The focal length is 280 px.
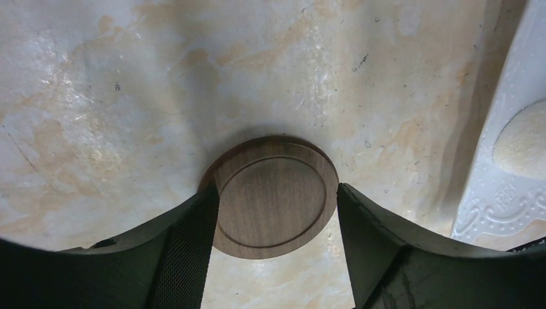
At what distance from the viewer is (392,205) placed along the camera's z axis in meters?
0.210

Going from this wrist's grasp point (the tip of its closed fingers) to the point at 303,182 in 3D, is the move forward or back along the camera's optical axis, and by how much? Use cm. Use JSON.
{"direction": "forward", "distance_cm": 2.0}

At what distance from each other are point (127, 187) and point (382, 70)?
0.153 metres

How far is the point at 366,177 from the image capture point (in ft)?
0.621

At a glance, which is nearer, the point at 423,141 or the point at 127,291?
the point at 127,291

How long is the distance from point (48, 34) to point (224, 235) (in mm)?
130

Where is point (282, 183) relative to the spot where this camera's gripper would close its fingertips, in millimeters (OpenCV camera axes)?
(3, -2, 17)

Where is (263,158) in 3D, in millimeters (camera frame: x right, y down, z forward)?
(-8, 2, 154)

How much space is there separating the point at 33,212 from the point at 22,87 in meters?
0.066

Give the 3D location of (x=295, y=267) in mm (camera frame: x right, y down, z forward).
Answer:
(14, 87, 214)

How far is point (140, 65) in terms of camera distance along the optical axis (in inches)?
4.81

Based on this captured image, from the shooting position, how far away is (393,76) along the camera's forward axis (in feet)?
0.518

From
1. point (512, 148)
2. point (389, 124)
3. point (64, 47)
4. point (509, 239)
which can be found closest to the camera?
point (64, 47)

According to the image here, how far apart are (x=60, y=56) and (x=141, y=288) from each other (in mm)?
103

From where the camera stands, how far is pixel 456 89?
0.174m

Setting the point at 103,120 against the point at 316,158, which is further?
the point at 316,158

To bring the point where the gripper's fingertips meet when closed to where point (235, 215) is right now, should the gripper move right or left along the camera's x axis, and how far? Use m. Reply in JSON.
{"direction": "left", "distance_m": 0.025}

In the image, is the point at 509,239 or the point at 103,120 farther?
the point at 509,239

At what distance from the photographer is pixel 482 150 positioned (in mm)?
196

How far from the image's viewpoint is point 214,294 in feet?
0.671

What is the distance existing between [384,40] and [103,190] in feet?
0.550

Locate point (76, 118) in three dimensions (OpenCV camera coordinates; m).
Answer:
(-0.092, -0.016, 0.125)

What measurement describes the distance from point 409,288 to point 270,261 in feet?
0.473

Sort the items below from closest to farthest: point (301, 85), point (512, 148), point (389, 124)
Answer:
1. point (301, 85)
2. point (389, 124)
3. point (512, 148)

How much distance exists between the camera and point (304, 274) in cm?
22.1

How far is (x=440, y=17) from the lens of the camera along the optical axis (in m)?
0.148

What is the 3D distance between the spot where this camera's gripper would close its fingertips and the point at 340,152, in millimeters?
51
